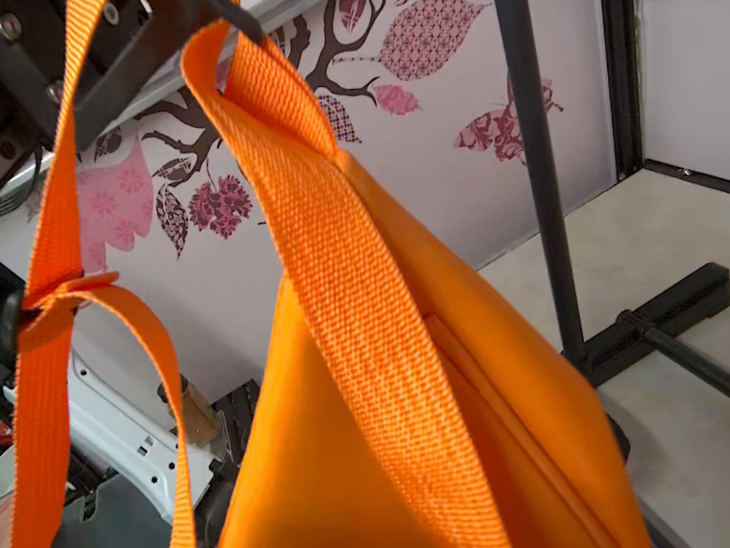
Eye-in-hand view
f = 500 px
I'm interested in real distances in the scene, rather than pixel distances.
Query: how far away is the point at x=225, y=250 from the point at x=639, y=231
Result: 59.1 centimeters
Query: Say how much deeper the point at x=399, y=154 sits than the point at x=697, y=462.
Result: 28.0 centimeters
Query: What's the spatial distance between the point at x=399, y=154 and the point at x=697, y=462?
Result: 50.2 centimeters
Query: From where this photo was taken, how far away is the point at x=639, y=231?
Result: 74.0 centimeters
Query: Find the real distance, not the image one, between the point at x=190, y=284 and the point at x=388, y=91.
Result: 38.1 centimeters
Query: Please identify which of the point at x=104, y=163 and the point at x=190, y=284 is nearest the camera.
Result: the point at x=104, y=163
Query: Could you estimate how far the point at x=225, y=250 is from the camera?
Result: 71.2 centimeters
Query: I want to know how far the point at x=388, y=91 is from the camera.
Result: 71.2 centimeters
